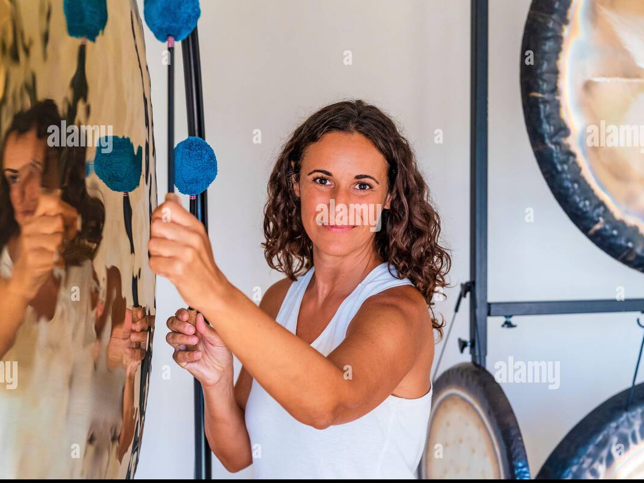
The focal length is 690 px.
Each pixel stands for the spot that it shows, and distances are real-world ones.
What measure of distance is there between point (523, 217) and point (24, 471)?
1.60 m

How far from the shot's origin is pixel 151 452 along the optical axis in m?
1.66

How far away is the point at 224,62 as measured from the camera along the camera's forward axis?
1846mm

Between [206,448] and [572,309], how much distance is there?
2.89 feet

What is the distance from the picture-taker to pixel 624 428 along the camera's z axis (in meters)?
1.28

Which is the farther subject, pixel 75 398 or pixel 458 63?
pixel 458 63

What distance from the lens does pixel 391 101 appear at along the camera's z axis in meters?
1.90

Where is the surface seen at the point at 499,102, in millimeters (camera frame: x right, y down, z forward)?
(515, -403, 1985)

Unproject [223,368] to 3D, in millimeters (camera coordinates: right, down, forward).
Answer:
(-148, 191, 1039)

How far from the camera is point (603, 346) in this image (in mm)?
2067

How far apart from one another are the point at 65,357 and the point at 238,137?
116 centimetres

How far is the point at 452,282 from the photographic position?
6.42ft

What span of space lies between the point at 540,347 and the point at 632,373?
296 mm

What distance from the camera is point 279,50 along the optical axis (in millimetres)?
1852

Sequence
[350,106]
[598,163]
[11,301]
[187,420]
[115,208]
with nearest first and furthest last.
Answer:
[11,301]
[115,208]
[350,106]
[598,163]
[187,420]

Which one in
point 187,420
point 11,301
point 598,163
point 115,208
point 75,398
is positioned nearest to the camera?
point 11,301

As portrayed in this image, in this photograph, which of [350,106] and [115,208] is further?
[350,106]

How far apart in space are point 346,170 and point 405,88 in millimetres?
869

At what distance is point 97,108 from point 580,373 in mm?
1688

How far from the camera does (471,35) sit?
4.95ft

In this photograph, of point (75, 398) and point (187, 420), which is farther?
point (187, 420)

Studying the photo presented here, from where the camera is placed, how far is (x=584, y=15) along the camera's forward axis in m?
1.49

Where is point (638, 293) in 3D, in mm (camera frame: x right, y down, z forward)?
(957, 158, 2056)
